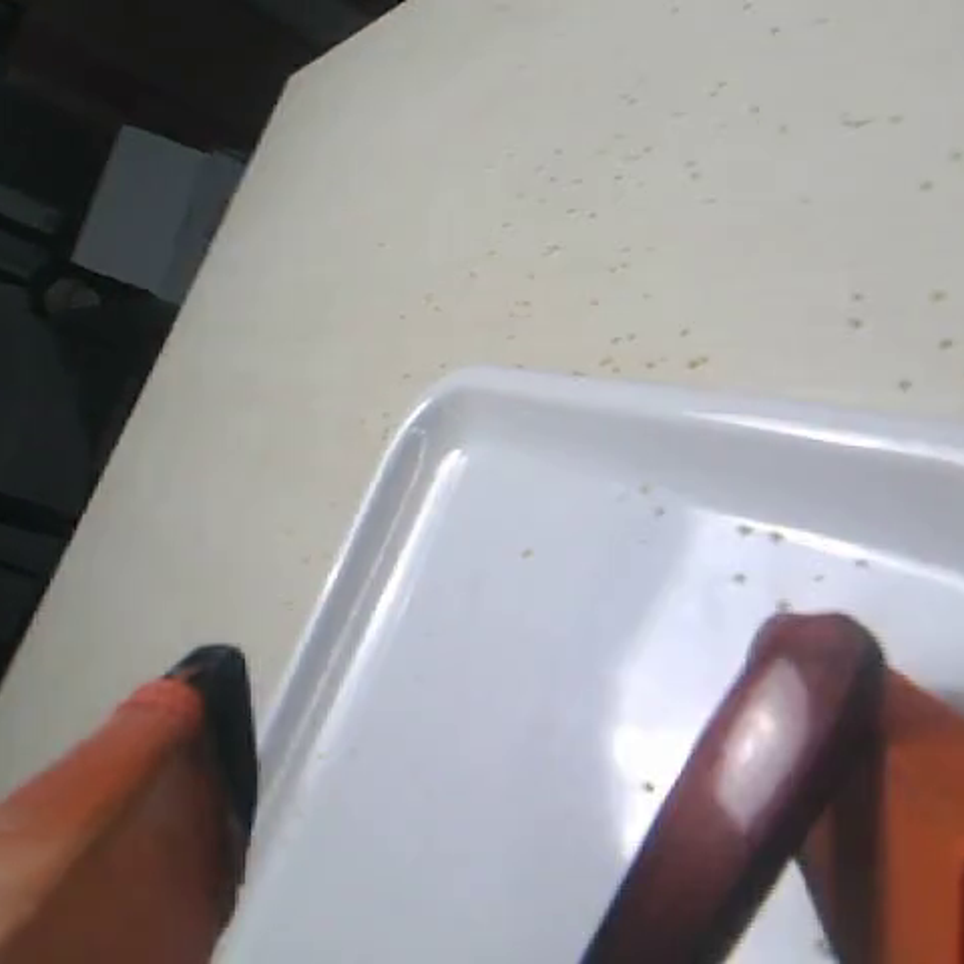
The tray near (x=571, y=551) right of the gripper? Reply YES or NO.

YES

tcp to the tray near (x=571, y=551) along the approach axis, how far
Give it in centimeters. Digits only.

7.8

